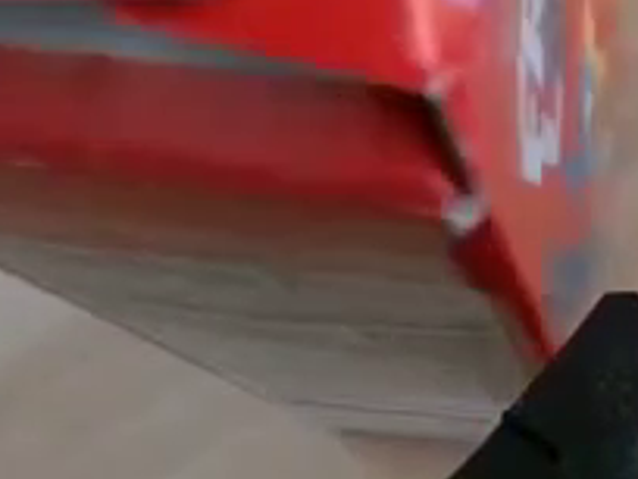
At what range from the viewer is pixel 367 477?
0.547 ft

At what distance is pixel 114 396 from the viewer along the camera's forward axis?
185mm

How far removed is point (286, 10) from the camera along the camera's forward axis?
53mm

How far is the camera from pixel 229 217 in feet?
0.21

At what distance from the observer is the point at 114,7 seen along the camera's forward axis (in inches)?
2.13

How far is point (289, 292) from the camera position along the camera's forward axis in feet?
0.27

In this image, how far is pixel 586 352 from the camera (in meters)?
0.09

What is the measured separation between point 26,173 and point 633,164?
12.7 cm

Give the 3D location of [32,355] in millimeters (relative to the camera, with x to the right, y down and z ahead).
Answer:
(-47, 19, 192)

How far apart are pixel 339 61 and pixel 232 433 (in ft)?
0.43

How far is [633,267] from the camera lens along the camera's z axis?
0.16 metres

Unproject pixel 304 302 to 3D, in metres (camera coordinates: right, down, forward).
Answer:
(-0.001, 0.005, 0.085)

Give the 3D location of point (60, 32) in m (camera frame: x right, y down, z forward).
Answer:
(-0.013, -0.011, 0.058)

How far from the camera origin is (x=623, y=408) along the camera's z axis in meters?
0.07
